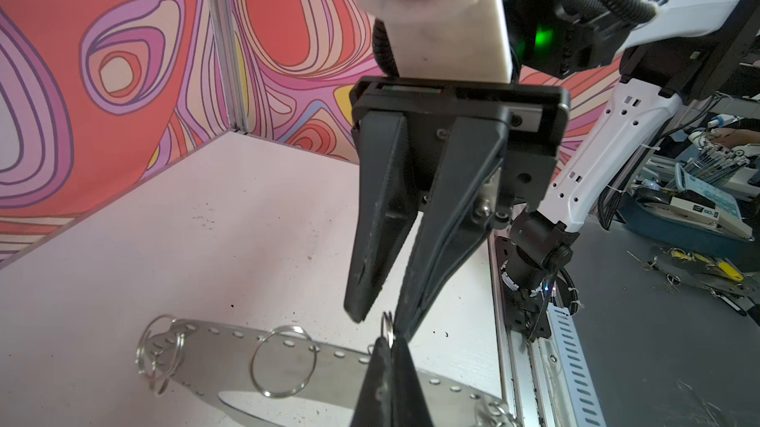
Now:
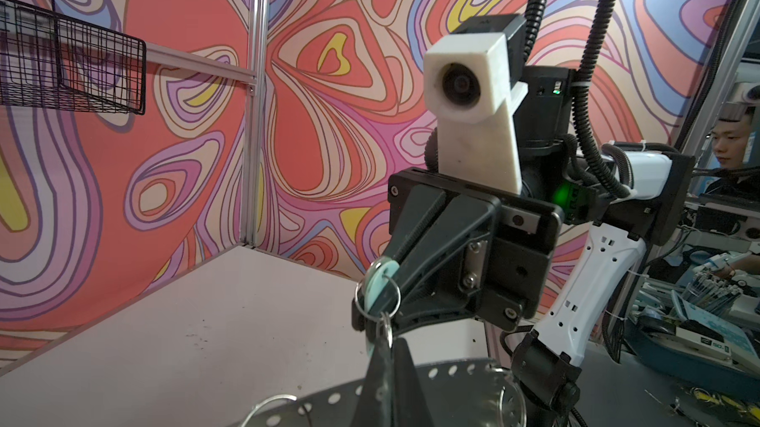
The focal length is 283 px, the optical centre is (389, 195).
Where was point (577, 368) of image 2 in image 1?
[574, 234]
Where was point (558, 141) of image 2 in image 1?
moved
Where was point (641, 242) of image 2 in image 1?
[675, 98]
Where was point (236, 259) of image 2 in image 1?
[229, 146]
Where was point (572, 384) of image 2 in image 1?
[565, 247]
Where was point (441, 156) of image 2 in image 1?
moved
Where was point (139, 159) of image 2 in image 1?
[82, 23]
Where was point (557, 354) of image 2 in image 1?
[554, 223]
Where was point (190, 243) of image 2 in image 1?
[175, 128]
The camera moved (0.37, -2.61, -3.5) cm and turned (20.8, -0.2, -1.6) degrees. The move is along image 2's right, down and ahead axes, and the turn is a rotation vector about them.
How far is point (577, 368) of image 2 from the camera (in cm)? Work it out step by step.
In image 1: (574, 234)
Lens distortion: small, but non-square pixels can throw off triangulation
Depth by eye ≈ 40.5 cm
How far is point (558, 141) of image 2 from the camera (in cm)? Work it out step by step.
In image 1: it moved, so can't triangulate
Depth by eye ≈ 22.4 cm
